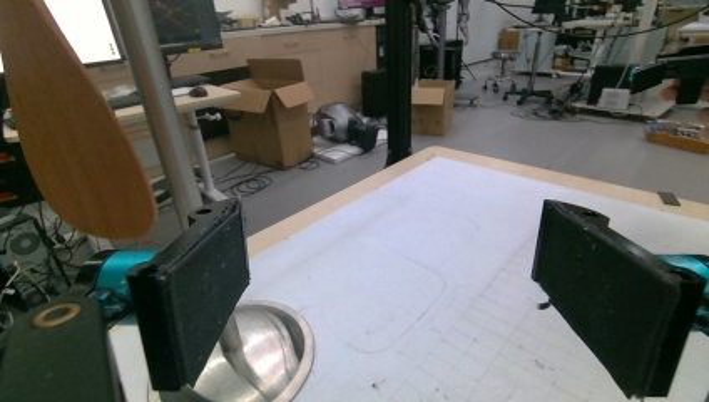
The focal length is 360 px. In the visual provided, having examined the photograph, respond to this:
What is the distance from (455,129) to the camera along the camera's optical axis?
2.995 meters

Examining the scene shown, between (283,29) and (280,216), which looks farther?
(283,29)

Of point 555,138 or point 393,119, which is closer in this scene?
point 393,119

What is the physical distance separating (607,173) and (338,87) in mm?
2217

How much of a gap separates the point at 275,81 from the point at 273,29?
516 millimetres

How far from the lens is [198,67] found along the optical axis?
2356mm

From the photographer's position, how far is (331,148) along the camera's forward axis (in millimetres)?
2650

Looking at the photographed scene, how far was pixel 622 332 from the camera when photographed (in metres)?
0.069

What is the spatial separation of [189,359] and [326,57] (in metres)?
3.343

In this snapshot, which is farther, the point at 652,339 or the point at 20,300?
the point at 20,300

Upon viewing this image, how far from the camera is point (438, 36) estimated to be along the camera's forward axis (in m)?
3.486

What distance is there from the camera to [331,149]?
8.619 ft

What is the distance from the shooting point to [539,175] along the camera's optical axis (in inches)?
26.61

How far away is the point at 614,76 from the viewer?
9.872 feet

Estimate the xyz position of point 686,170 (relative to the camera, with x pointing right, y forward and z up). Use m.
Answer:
(1.927, 2.094, 0.180)

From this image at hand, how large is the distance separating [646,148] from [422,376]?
2881mm

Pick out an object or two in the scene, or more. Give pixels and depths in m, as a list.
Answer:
- monitor screens (179, 20): 1.619 m
- cardboard boxes (273, 108): 2.221 m

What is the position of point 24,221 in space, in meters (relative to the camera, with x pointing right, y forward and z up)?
(-1.161, 1.265, -0.073)
